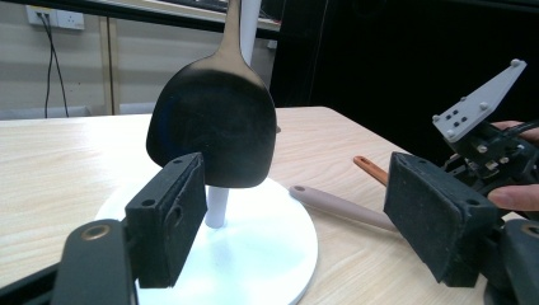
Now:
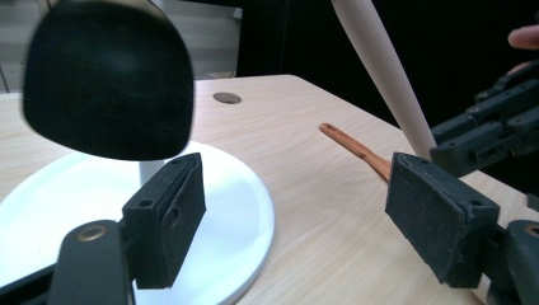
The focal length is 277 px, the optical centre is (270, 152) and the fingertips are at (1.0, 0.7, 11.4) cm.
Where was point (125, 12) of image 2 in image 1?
[228, 77]
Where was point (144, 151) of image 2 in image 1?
[230, 180]
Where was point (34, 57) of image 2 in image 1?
[160, 106]
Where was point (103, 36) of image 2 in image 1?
[211, 92]
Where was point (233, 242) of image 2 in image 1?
[282, 261]
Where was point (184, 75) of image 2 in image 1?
[269, 123]
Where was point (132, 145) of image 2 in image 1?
[222, 175]
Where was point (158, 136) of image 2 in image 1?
[242, 169]
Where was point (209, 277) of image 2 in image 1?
[263, 293]
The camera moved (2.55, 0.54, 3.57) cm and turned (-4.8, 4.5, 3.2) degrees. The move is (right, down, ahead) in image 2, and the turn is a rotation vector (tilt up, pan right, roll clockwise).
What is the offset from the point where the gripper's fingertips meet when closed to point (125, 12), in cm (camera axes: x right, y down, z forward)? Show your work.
Match in image 1: (228, 77)
Lens distortion: small
Without the rotation = (228, 77) rotated by (4.8, -4.5, -3.2) degrees = (199, 53)
Shift in x = 199 - 125 = 74 px
Pixels from centre = 199 - 270 = -71 px
Depth = (focal length * move right - pixels from centre * move ahead) / shift = (277 * 2.55 - (-71) * 3.57) / 74 = (706.35 - (-253.47)) / 74 = 959.82 / 74 = 13.0 cm
Right of the camera ≈ -6.9 cm
Down from the camera ≈ -6.7 cm
From the fingertips = (right, down, depth) - fingertips = (-6.9, -6.7, 13.0) - (1.0, 0.7, 11.4) = (-7.9, -7.4, 1.6) cm
Between the fingers? no
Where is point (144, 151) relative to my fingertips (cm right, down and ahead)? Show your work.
Match in image 1: (230, 180)
Lens distortion: small
Without the rotation = (230, 180) rotated by (4.8, -4.5, -3.2) degrees = (209, 160)
Shift in x = 209 - 144 = 65 px
Pixels from centre = 209 - 270 = -61 px
Depth = (focal length * move right - pixels from centre * move ahead) / shift = (277 * 2.55 - (-61) * 3.57) / 65 = (706.35 - (-217.77)) / 65 = 924.12 / 65 = 14.2 cm
Right of the camera = (x - centre x) * depth / focal length = (144 - 270) * 14.2 / 277 = -6.5 cm
Down from the camera = (y - centre y) * depth / focal length = (151 - 152) * 14.2 / 277 = -0.1 cm
From the fingertips = (right, down, depth) - fingertips = (-6.5, -0.1, 14.2) - (1.0, 0.7, 11.4) = (-7.5, -0.8, 2.8) cm
Between the fingers? no
